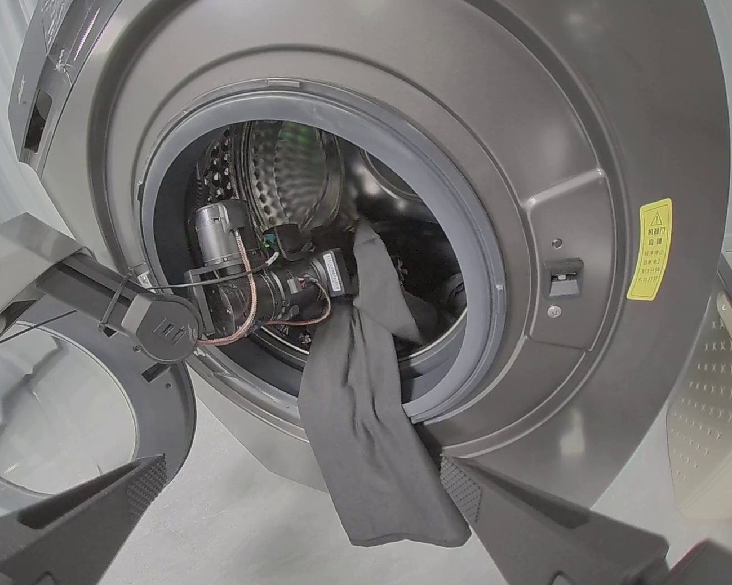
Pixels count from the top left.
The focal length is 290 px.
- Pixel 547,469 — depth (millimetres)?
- 246 millimetres.
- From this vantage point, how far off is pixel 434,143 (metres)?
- 0.133 metres.
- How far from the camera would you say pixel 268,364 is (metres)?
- 0.349 metres.
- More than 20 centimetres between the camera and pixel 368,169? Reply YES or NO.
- YES.
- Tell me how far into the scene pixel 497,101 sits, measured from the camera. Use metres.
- 0.114 metres.
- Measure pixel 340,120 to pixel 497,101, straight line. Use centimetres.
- 7.3 centimetres.
